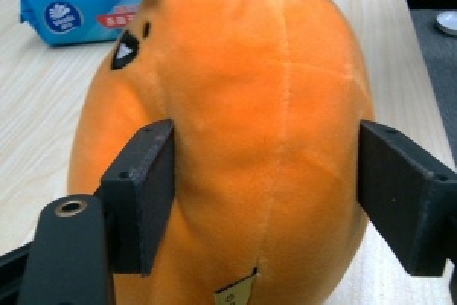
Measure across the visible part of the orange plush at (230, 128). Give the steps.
Physical size ≈ 8.2 cm
Edge pixels: (78, 128), (357, 128)
Apparent size = 357 - 78 = 279 px
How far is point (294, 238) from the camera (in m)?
0.079
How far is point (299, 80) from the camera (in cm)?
8.0
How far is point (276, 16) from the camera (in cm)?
8.2
